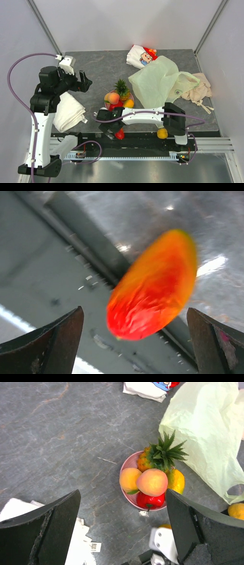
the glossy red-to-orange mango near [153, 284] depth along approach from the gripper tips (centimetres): 1.0
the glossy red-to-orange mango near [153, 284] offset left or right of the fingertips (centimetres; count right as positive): 1.4
